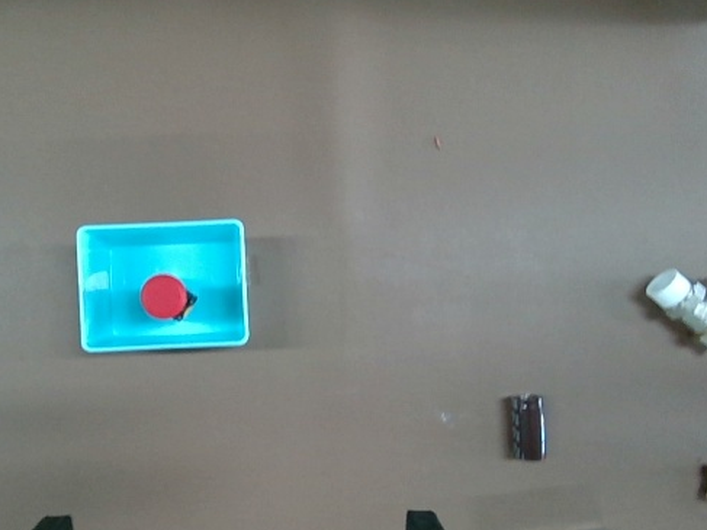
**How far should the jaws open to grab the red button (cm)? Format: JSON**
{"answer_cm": 3.9}

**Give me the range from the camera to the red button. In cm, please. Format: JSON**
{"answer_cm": 48.0}

